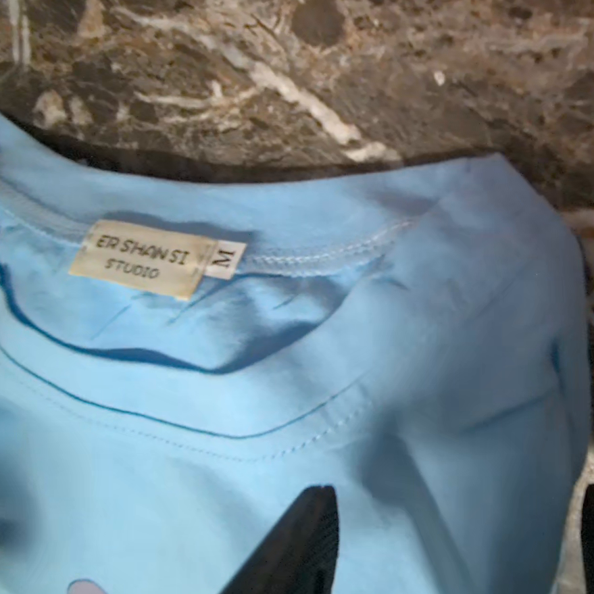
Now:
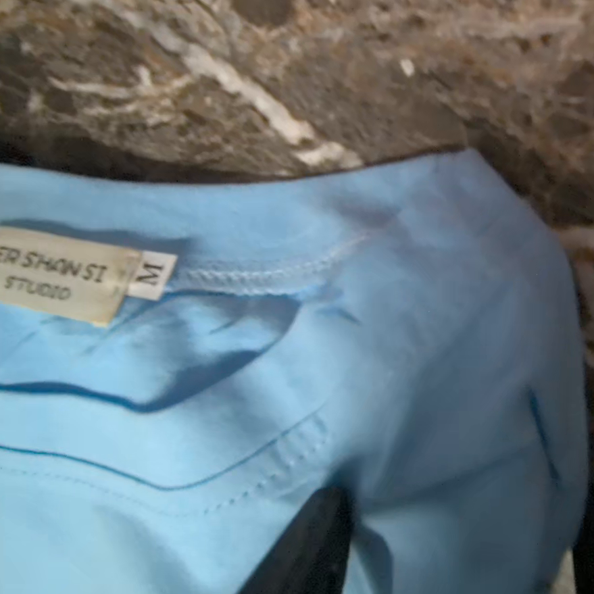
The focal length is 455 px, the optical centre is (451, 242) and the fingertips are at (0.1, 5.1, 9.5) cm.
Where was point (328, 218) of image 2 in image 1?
[370, 208]
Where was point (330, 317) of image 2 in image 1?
[383, 286]
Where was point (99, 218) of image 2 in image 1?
[182, 213]
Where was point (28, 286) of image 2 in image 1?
[125, 267]
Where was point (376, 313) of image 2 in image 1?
[423, 280]
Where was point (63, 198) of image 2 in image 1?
[154, 197]
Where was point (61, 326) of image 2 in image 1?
[149, 300]
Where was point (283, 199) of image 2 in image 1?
[331, 193]
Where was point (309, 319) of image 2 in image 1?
[363, 289]
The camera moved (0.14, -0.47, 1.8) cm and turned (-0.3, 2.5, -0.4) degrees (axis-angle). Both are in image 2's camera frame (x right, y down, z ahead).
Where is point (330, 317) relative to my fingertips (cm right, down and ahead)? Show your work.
Same point in image 1: (383, 286)
Lens distortion: small
Without the rotation = (383, 286) rotated by (0.3, -2.5, 0.4) degrees = (362, 283)
Disparity in y = 283 - 317 = -34 px
Pixels from centre = 283 - 242 = 41 px
Depth = (focal length * move down - pixels from centre * move ahead) / disparity = (455 * (-0.47) - 41 * 1.8) / (-34) = (-213.85 - 73.8) / (-34) = -287.65 / (-34) = 8.5 cm
Right of the camera = (x - centre x) * depth / focal length = (330 - 451) * 8.5 / 455 = -2.3 cm
Down from the camera = (y - centre y) * depth / focal length = (317 - 242) * 8.5 / 455 = 1.4 cm
Offset = (right, down, depth) - fingertips = (-2.3, 1.4, 8.5) - (0.1, 5.1, 9.5) = (-2.4, -3.7, -1.0) cm
Between the fingers? no
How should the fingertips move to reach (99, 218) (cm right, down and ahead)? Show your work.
Same point in image 1: (182, 213)
Lens distortion: small
Without the rotation = (182, 213) rotated by (0.3, -2.5, 0.4) degrees = (155, 208)
Disparity in x = 155 - 99 = 56 px
Pixels from centre = 155 - 451 = -296 px
Depth = (focal length * move right - pixels from centre * move ahead) / disparity = (455 * 0.14 - (-296) * 1.8) / 56 = (63.7 - (-532.8)) / 56 = 596.5 / 56 = 10.7 cm
Right of the camera = (x - centre x) * depth / focal length = (99 - 451) * 10.7 / 455 = -8.3 cm
Down from the camera = (y - centre y) * depth / focal length = (218 - 242) * 10.7 / 455 = -0.6 cm
Offset = (right, down, depth) - fingertips = (-8.3, -0.6, 10.7) - (0.1, 5.1, 9.5) = (-8.4, -5.7, 1.2) cm
Between the fingers? no
